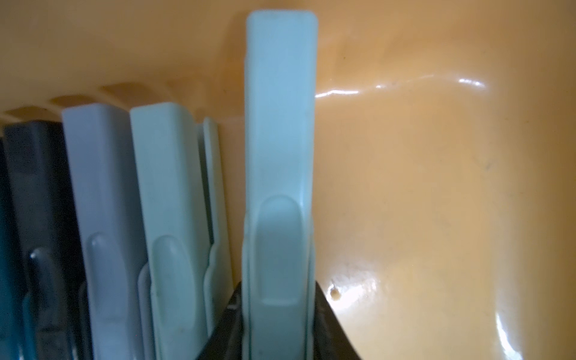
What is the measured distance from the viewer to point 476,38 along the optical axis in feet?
0.287

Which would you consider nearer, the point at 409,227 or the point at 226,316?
the point at 226,316

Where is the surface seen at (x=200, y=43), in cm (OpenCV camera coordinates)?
(-3.0, -4.6, 7.5)

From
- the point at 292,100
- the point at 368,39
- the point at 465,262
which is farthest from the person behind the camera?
the point at 465,262

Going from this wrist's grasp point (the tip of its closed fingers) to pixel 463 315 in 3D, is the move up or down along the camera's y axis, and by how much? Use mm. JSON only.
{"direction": "down", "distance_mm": 18}

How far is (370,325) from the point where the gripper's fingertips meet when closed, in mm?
57

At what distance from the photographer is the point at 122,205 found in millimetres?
82

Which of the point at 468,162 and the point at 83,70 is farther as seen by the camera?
the point at 468,162

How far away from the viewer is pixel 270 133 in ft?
0.200

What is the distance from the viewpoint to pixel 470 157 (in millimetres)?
101

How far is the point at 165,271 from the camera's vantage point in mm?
79

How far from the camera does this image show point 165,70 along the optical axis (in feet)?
0.275

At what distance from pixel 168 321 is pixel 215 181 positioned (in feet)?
0.186

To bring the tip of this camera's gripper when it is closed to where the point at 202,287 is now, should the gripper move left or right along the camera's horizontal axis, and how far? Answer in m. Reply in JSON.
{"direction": "left", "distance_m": 0.033}

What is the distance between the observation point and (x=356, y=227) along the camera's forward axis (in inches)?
4.21

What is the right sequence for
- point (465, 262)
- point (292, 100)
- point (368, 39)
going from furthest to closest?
1. point (465, 262)
2. point (368, 39)
3. point (292, 100)

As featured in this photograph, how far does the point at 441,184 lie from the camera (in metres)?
0.102

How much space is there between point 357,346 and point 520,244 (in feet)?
0.316

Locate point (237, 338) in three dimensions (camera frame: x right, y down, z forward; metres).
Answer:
(-0.015, 0.053, 0.070)

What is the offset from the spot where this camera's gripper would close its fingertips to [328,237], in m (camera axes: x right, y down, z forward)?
(0.025, -0.019, 0.013)

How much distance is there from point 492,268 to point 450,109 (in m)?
0.079

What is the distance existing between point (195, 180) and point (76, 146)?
4.7 cm

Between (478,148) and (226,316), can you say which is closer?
(226,316)

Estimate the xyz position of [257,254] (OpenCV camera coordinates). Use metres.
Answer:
(-0.008, 0.023, 0.063)

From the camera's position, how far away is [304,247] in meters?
0.064

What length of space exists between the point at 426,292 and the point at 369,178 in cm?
6.5

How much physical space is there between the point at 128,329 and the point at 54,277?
3.7cm
